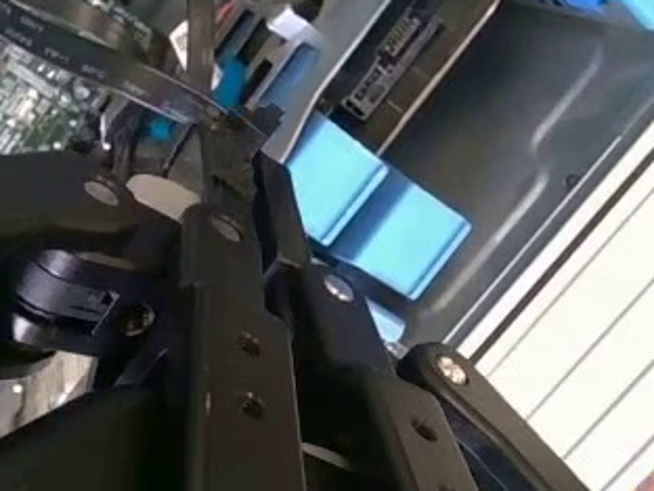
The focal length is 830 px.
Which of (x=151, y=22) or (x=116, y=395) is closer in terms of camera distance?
(x=116, y=395)

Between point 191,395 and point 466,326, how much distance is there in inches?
6.20

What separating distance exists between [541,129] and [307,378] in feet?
0.549

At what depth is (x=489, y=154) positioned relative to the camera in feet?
0.877

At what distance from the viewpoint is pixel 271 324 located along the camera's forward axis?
102 millimetres

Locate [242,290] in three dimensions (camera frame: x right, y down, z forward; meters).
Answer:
(-0.012, 0.006, 0.111)

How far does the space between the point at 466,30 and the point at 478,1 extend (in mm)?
12

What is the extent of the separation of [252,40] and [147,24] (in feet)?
0.257

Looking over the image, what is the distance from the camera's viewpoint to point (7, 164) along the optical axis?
103 mm

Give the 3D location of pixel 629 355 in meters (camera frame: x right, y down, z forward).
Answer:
(0.159, 0.058, 0.472)

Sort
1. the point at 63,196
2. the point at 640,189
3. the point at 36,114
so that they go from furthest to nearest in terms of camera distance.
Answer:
1. the point at 640,189
2. the point at 36,114
3. the point at 63,196

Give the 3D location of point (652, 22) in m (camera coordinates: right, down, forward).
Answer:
(0.078, -0.054, 0.213)

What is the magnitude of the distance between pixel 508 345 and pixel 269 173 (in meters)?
0.318

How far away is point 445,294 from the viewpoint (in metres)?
0.245

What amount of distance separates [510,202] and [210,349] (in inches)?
6.81

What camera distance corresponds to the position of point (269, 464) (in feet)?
0.254

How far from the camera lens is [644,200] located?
43.6cm

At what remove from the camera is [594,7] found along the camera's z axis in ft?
0.800

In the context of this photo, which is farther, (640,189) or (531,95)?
(640,189)

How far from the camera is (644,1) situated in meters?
0.210

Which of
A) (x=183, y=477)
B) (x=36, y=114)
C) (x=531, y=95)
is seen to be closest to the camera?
(x=183, y=477)

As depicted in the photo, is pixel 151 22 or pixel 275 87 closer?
pixel 275 87

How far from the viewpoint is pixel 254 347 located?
95 millimetres
